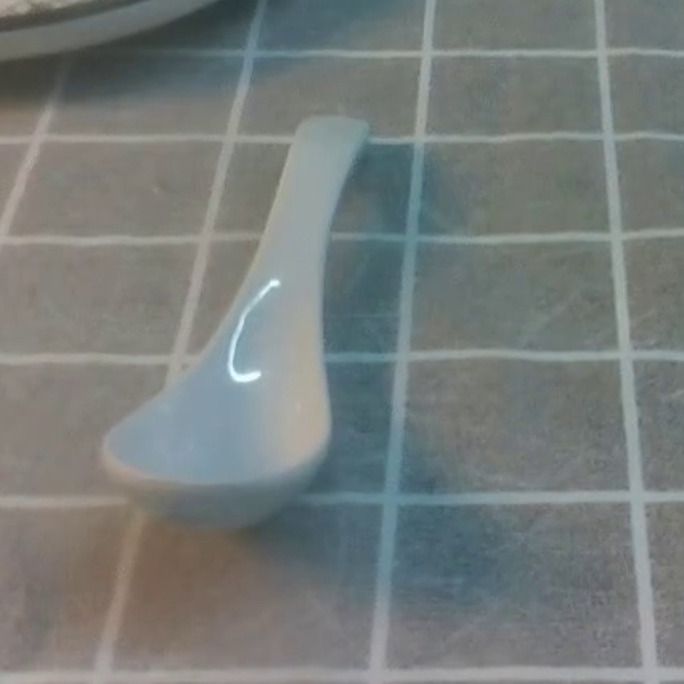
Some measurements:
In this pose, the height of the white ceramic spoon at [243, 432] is 2.3 cm.
